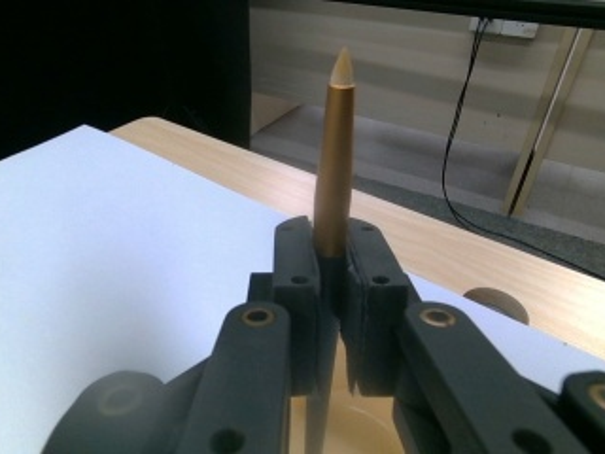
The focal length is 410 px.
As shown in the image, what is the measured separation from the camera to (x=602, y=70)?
108.6 centimetres

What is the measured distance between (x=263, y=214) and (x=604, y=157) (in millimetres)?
1210

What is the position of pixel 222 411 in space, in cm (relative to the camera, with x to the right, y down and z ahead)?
(-1.0, 2.2, 5.0)

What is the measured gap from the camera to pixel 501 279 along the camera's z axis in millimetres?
349

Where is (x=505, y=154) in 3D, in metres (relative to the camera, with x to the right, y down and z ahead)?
(0.721, -0.259, 1.478)

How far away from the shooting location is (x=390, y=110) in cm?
145.9

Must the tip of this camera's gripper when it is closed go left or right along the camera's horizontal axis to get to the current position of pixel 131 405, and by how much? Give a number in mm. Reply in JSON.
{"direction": "left", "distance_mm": 27}

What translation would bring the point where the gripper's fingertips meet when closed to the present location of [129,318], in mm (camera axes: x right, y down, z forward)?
(-131, 61, 183)

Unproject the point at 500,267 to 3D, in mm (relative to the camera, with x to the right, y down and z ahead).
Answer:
(170, 35, 360)

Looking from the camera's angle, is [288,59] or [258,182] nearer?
[258,182]

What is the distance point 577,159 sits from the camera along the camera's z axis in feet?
4.039

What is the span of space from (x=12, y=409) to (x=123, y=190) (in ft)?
0.779

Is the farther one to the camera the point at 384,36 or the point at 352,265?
the point at 384,36

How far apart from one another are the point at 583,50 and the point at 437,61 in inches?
14.61

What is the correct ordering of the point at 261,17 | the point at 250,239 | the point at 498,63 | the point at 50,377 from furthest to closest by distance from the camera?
the point at 261,17 → the point at 498,63 → the point at 250,239 → the point at 50,377

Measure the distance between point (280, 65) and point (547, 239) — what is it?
1156 mm

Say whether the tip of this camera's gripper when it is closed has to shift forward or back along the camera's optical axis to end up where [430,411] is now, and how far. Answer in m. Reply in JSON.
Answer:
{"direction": "back", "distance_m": 0.046}

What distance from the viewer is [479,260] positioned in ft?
1.203

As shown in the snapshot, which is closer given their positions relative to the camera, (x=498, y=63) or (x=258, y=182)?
(x=258, y=182)

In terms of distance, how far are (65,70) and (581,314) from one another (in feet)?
3.558

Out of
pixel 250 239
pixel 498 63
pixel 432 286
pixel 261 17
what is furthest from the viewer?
pixel 261 17

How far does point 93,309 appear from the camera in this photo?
303mm

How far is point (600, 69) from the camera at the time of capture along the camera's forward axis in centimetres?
108.8

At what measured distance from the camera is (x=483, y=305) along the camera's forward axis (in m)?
0.328

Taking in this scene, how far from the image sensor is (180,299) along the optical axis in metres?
0.309

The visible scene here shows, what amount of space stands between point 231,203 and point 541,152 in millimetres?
1194

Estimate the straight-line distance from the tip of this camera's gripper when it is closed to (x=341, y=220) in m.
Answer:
0.022
